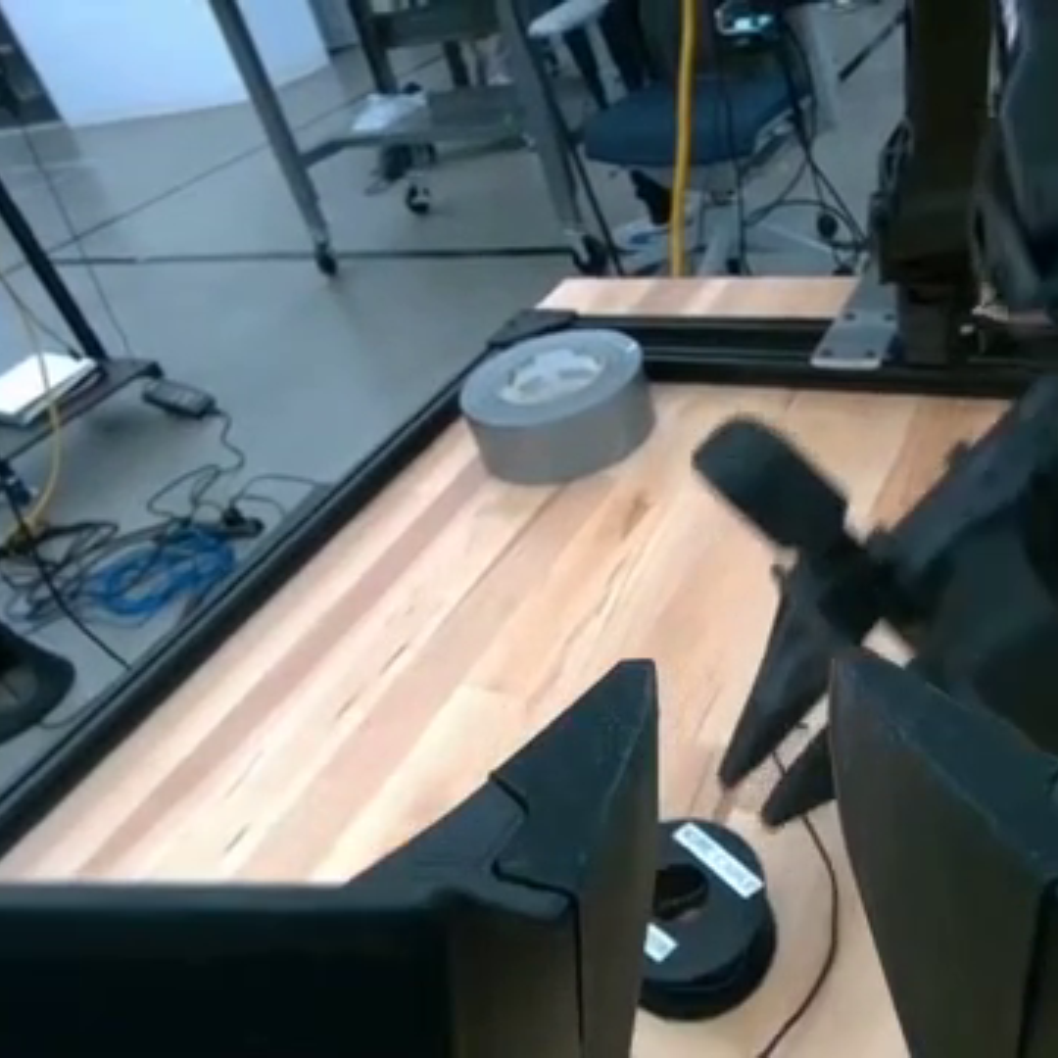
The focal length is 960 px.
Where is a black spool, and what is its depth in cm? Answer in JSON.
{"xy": [712, 912], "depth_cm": 36.1}
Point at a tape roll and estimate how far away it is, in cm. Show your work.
Position in the image: (556, 395)
Edge pixels: (473, 429), (646, 385)
Span in the image = sqrt((646 - 473)**2 + (429 - 385)**2) = 179 px
Physical span ~ 13.1 cm
Depth = focal length * physical span / span in the image = 960 * 13.1 / 179 = 70.3 cm
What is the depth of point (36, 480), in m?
2.61
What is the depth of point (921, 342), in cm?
66.7
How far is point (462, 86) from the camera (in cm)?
343.7
